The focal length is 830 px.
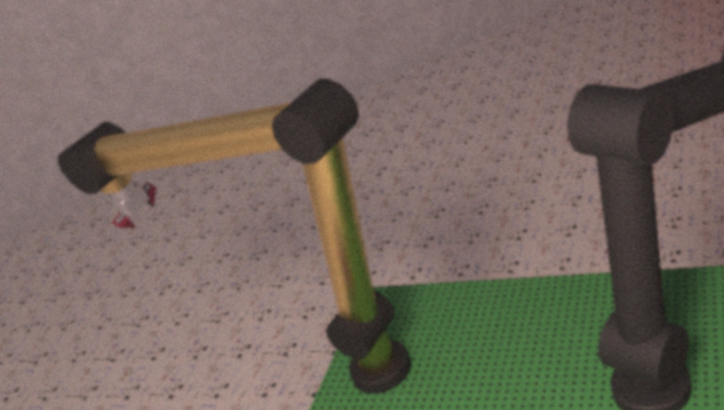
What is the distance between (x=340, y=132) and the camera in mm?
1335

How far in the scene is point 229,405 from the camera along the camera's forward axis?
2.750 m

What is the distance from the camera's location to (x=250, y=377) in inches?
111.62

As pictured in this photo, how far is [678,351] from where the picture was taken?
134.5 cm

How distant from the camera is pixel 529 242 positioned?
2.925m

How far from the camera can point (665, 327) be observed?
1.327 meters

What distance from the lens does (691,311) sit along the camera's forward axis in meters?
1.560

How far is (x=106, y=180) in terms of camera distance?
161.5 centimetres

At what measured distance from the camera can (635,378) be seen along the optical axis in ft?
4.524
